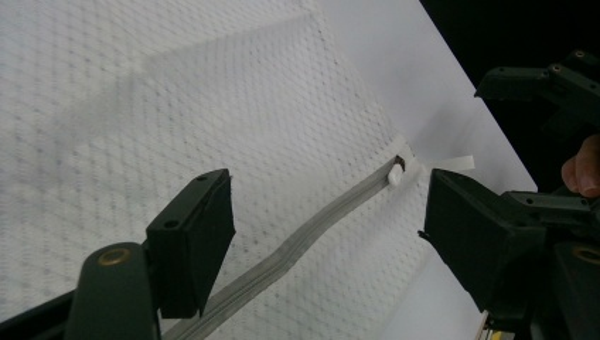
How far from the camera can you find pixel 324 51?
0.750 feet

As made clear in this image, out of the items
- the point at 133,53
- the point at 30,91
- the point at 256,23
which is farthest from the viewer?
the point at 256,23

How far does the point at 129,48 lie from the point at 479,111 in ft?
1.127

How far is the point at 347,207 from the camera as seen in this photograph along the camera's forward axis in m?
0.194

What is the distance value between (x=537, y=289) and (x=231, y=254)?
0.118 metres

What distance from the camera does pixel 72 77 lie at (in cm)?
13.5

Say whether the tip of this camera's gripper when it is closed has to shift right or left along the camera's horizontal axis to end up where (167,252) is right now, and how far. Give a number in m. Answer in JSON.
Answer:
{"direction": "left", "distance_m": 0.038}

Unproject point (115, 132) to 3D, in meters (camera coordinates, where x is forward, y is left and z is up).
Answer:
(0.138, 0.084, 0.017)

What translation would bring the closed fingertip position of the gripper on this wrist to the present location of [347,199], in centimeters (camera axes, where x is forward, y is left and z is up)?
(8.3, -2.1, -1.1)

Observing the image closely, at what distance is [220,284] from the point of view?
0.462 ft

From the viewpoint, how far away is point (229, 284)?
14.3 centimetres

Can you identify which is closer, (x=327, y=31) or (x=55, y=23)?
(x=55, y=23)

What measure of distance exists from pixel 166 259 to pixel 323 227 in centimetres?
12.3

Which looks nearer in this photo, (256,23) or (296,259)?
(296,259)

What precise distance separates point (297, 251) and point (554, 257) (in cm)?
12.1

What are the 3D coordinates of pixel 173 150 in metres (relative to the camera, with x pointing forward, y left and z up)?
(0.149, 0.062, 0.010)

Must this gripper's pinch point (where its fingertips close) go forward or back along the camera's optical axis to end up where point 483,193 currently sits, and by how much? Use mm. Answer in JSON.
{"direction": "back", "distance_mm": 34}

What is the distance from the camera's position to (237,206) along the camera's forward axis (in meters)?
0.157

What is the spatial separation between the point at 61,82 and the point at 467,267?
16.8 cm

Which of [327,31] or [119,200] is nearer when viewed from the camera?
[119,200]

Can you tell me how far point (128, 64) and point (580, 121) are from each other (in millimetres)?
282

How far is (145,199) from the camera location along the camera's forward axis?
0.136 m

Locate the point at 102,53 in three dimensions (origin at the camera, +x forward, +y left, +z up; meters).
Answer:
(0.145, 0.094, 0.056)

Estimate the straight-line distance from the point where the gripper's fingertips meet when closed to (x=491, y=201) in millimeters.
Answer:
54

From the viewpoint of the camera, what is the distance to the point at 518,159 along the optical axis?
36.5 cm

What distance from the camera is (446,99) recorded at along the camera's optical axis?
1.016 ft

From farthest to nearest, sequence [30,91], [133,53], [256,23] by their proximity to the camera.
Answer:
[256,23] → [133,53] → [30,91]
